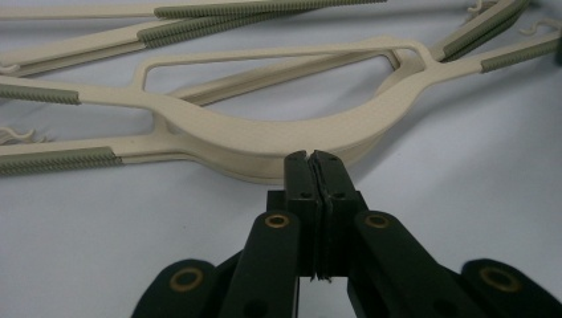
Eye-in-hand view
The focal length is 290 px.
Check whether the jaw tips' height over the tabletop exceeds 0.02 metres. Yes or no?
Yes

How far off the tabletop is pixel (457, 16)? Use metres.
0.000 metres

